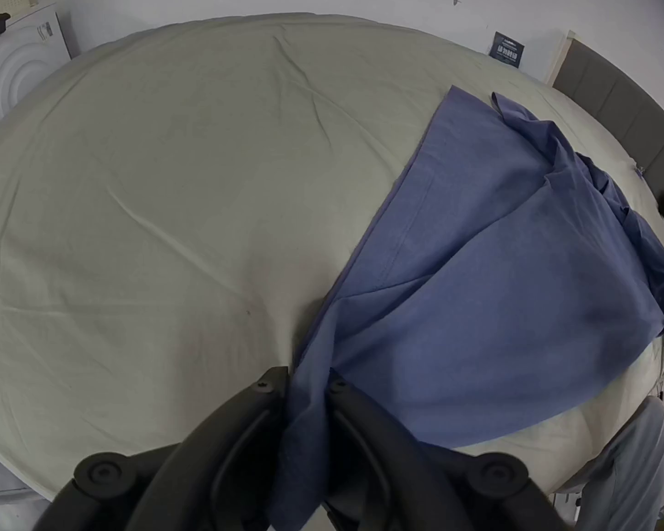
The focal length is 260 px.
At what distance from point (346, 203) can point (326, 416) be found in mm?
128

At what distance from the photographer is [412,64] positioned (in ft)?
1.118

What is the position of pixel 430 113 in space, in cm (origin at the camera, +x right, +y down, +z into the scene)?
(11.4, -16.7, 24.8)

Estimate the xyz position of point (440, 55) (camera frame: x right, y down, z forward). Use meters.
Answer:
(0.260, -0.461, 0.429)

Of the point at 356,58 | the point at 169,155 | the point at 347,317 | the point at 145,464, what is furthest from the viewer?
the point at 356,58

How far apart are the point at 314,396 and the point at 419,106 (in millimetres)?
301

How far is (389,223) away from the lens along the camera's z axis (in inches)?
6.57

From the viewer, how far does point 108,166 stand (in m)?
0.160

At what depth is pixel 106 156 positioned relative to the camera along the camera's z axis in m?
0.166

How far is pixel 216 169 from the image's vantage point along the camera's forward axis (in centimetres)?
16.9

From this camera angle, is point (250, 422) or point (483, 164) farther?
point (483, 164)

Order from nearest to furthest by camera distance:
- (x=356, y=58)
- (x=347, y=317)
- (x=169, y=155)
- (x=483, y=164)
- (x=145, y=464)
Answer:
(x=145, y=464) → (x=347, y=317) → (x=169, y=155) → (x=483, y=164) → (x=356, y=58)

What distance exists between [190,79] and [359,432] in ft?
1.270

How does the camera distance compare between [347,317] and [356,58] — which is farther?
[356,58]

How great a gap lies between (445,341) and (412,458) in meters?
0.103

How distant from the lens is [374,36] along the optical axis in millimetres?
435

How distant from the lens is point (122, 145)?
17.3cm

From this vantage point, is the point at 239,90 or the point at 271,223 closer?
the point at 271,223

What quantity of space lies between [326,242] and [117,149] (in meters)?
0.219

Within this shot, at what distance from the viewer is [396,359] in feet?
0.450

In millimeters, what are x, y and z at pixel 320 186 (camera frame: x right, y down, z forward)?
(-7, -54, 172)

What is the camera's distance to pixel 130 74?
0.264 meters

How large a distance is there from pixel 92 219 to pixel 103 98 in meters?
0.272
